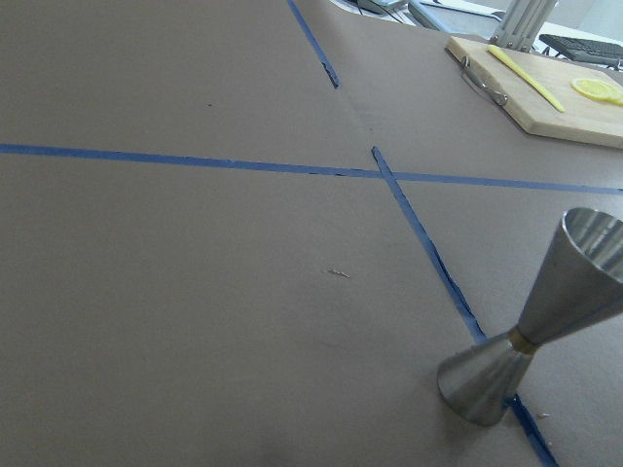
1. is the point at (336, 103) further away than 20 centimeters from cam
[A] Yes
[B] No
A
2. The point at (603, 245) is less than 9 centimeters from camera, true?
[A] No
[B] Yes
A
3. How far are the point at (473, 259) and the point at (299, 262) from each other?
[A] 52.1 centimeters
[B] 27.0 centimeters
[C] 14.0 centimeters
[D] 100.6 centimeters
C
